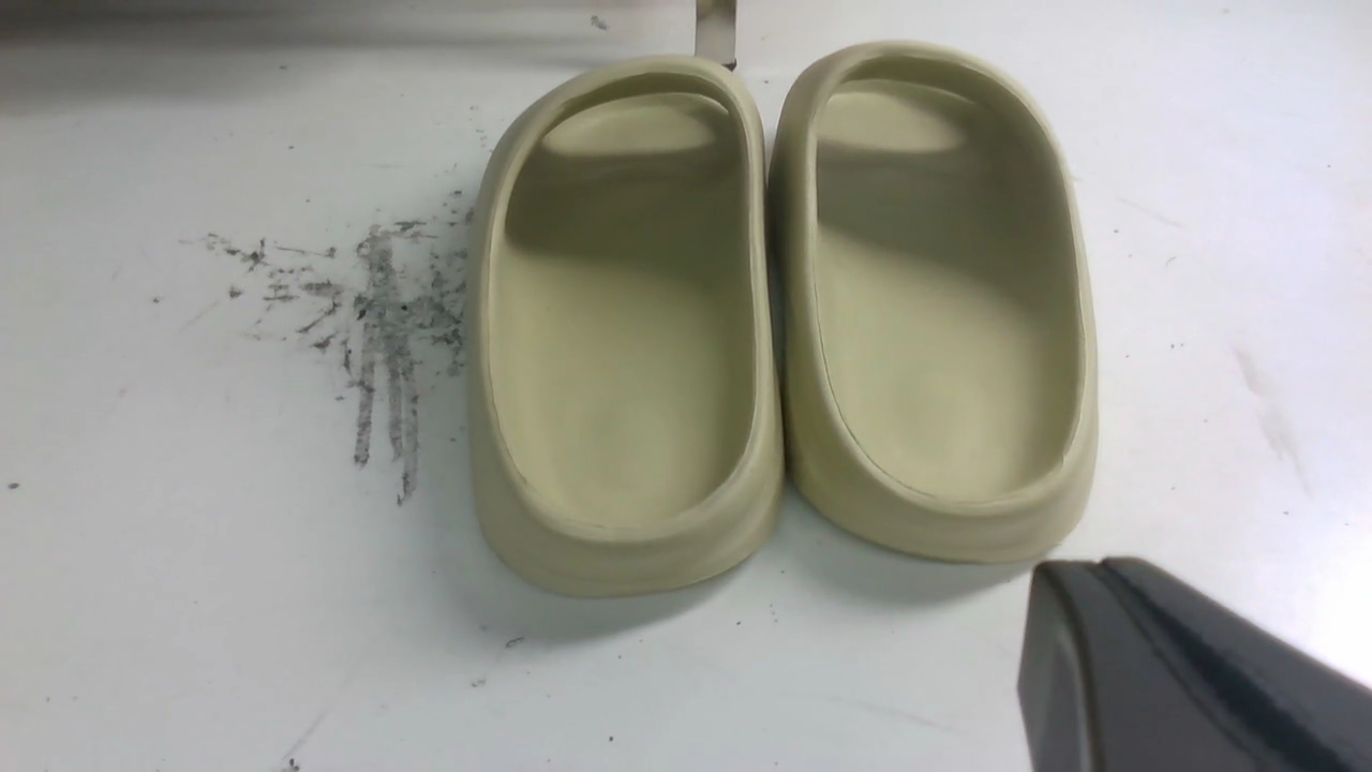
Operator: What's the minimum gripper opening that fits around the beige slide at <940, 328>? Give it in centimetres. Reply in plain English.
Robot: The breadth of the beige slide at <940, 328> is about 9.6 centimeters.
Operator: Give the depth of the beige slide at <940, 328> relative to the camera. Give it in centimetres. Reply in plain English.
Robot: Measured from the camera, the beige slide at <940, 328> is 31.0 centimeters away.
